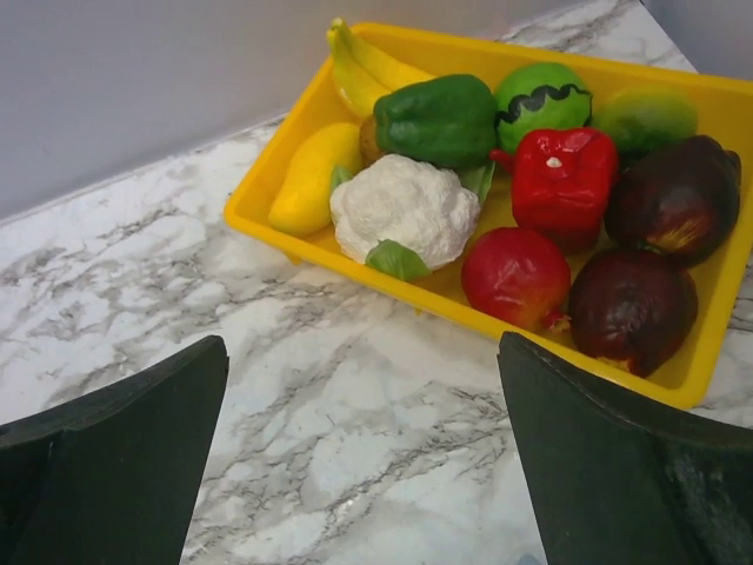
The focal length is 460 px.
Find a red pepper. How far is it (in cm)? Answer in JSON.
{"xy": [562, 170], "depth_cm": 30.1}
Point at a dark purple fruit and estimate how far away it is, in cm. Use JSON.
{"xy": [633, 300], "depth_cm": 27.8}
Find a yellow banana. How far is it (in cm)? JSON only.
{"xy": [393, 73], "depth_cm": 43.6}
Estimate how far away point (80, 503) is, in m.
0.077
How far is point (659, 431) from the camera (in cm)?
7.2
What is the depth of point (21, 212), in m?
0.562
